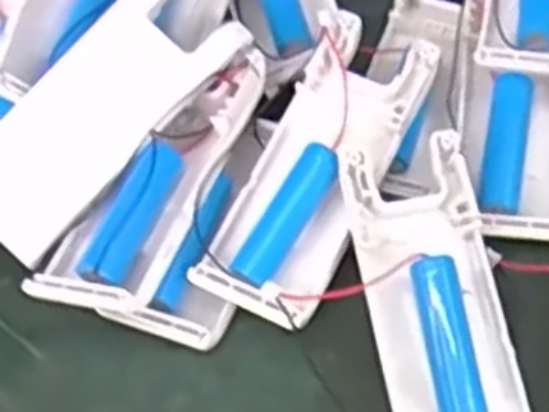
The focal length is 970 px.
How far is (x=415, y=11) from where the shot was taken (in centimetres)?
36.4

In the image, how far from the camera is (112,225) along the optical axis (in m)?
0.303

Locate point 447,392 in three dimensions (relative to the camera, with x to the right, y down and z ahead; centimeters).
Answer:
(5.0, 5.4, 27.5)

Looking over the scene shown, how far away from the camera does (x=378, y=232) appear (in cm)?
29.8

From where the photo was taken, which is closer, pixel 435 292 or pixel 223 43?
pixel 435 292

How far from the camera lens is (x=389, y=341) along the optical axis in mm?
289

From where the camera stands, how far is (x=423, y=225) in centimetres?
30.0

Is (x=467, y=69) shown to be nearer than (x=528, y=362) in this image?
No

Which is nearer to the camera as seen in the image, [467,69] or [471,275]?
[471,275]

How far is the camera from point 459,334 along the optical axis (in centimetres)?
28.1

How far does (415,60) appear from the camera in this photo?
12.54 inches

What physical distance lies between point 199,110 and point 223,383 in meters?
0.092

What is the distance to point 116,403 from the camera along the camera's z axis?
0.998 ft

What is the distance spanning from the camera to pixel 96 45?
314mm

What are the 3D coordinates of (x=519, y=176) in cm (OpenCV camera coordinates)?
(8.0, -1.0, 31.3)

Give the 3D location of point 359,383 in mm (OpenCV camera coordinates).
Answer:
(26, 54, 292)

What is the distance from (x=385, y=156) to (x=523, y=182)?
4.7 centimetres

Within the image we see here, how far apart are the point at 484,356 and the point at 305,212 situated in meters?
0.071

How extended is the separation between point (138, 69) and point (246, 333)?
0.091 meters

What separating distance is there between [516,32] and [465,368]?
0.118 metres

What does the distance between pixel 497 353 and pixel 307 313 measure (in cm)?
5.9
